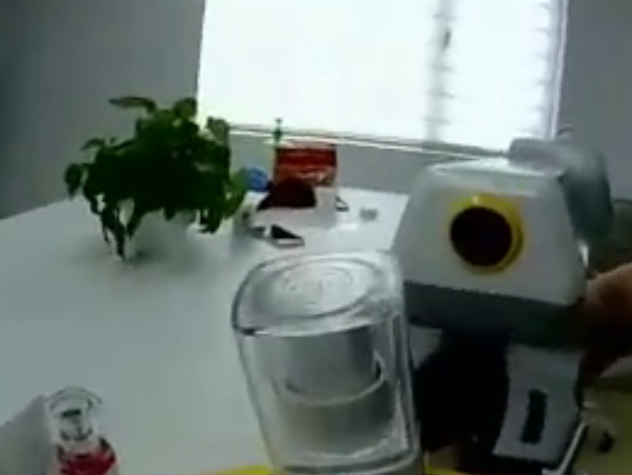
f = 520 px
Q1. Give the depth of the small red-capped bottle @ 81,451 relative to the camera. Give it in metres. Reply in plain English.
A1. Relative to the camera, the small red-capped bottle @ 81,451 sits at a depth of 0.29 metres.

Q2. Depth of point 47,88 from the viewer in metres? Reply in plain English.
A2. Looking through the camera, point 47,88 is about 2.66 metres away.

Q3. Point 560,101 or point 291,415, which one's closer? Reply in plain English.
A3. When point 291,415 and point 560,101 are compared by distance to the camera, the closer is point 291,415.

Q4. For this photo, is point 137,205 or point 50,28 closer to the camera? Reply in plain English.
A4. Comparing point 137,205 and point 50,28, the smaller distance from the camera belongs to point 137,205.

Q5. how far is point 291,415 from the small red-capped bottle @ 81,451 in real life
Give it in metres. Reply in plain English.
A5. The actual distance between the small red-capped bottle @ 81,451 and point 291,415 is close to 0.27 metres.

Q6. Find the distance between point 377,88 and point 560,101. Give it in metres. Reply in plain English.
A6. The distance of point 377,88 from point 560,101 is about 0.89 metres.

